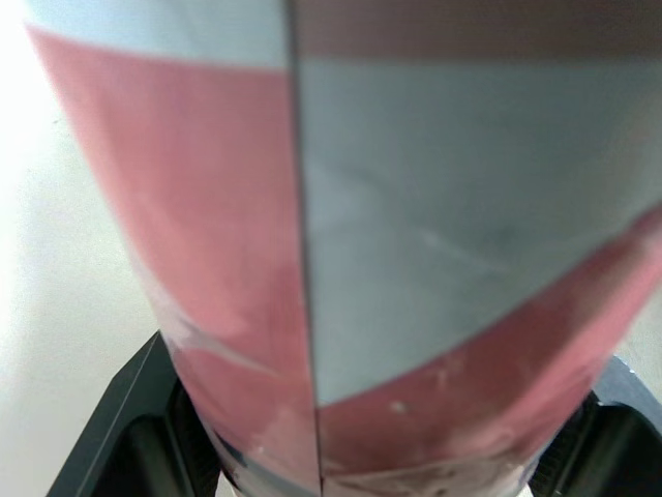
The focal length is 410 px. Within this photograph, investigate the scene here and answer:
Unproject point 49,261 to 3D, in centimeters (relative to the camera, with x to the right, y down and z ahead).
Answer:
(-9.3, 0.5, 13.3)

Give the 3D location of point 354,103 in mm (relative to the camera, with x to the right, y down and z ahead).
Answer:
(3, -17, 48)

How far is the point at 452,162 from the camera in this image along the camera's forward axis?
5.0 cm

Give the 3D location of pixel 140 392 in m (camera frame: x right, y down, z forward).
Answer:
(-0.030, 0.023, 0.063)

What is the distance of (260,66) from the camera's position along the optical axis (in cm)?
5.0

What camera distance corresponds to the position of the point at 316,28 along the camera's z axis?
4.9 centimetres

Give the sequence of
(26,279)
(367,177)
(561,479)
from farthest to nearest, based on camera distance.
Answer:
(26,279)
(561,479)
(367,177)

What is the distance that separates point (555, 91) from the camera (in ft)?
0.18

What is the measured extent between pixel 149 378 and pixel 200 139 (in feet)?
0.13

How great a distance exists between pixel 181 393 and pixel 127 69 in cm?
5.1

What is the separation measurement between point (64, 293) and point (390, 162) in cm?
12.6

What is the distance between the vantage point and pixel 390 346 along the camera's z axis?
4.8cm

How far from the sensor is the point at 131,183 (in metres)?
0.07

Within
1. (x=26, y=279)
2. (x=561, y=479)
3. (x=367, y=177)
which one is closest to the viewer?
(x=367, y=177)

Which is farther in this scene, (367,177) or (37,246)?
(37,246)

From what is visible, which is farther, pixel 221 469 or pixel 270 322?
pixel 221 469

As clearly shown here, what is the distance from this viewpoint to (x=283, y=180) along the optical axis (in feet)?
0.15

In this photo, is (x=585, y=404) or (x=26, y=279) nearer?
(x=585, y=404)

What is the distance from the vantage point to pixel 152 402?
0.06 metres

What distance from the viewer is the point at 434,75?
50 mm

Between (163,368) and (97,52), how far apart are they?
0.06 metres

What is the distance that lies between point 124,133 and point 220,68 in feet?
0.09
